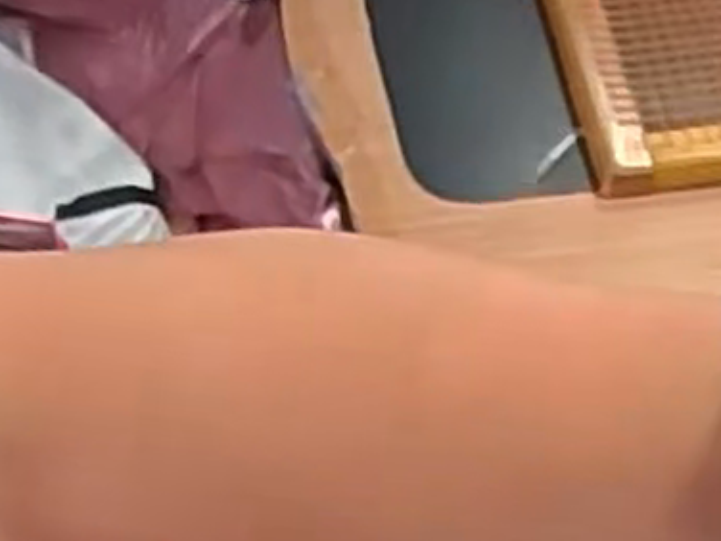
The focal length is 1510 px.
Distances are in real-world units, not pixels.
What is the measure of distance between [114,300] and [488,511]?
0.284 ft

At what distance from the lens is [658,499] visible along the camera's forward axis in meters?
0.292

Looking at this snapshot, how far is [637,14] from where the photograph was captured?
3.086ft

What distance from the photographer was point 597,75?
3.027 feet

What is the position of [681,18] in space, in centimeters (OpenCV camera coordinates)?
(20.3, -15.9, 93.4)

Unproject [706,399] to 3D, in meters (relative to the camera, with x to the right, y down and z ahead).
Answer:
(0.065, 0.024, 0.280)

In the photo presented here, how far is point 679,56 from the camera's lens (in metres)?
0.920

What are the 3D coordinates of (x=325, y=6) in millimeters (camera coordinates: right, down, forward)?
(-23, -174, 998)

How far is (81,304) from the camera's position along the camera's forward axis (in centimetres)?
31.6

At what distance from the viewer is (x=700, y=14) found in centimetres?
93.3

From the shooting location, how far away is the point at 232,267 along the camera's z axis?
1.026 ft

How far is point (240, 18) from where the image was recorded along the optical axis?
1.008 m

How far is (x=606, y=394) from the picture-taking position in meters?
0.285
